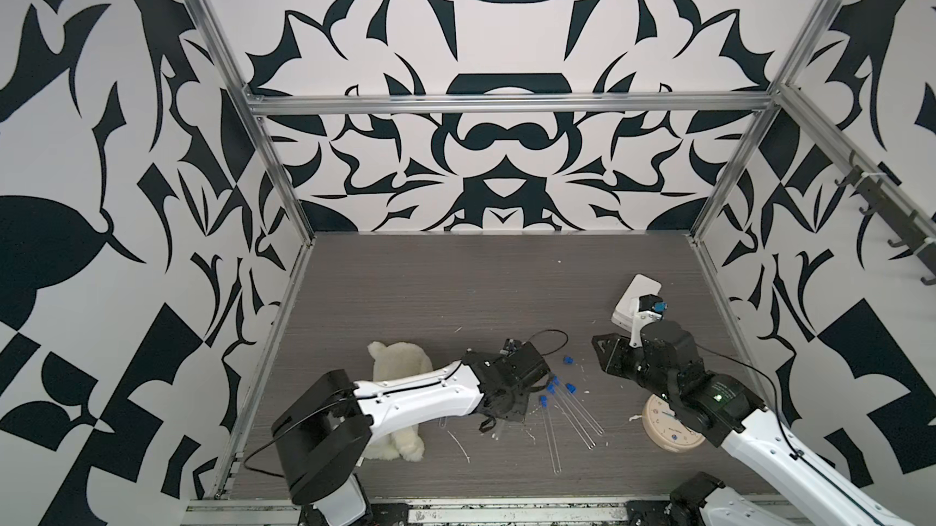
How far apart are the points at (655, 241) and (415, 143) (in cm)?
75.5
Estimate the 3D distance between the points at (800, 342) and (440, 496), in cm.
81.1
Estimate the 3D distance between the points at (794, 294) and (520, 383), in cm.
67.3
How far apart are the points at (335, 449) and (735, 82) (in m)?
1.074
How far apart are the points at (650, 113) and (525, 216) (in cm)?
43.0
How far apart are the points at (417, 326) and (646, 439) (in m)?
0.569
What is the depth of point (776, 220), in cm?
95.7
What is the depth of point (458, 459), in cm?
83.6
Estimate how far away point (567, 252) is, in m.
1.246
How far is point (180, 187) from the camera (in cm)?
76.0
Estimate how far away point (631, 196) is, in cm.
117.7
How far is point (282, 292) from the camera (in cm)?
116.1
